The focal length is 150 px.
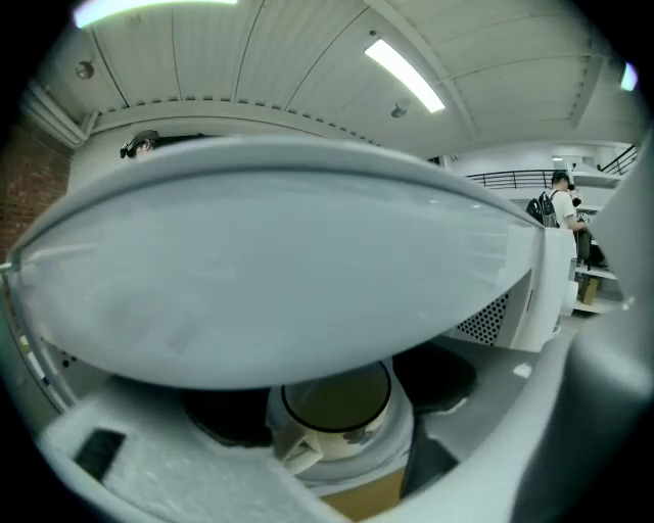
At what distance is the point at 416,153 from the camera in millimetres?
2582

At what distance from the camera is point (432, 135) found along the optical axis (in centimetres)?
193.2

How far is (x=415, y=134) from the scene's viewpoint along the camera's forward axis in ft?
6.629

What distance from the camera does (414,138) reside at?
212.6 centimetres

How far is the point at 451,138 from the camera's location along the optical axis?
1.870m

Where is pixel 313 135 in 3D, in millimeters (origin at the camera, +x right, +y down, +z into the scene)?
(-250, -1922, 1991)

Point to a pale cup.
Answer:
(337,410)

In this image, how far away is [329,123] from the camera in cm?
200.5

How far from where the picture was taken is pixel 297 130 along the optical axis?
6.120 ft

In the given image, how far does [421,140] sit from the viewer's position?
2131mm
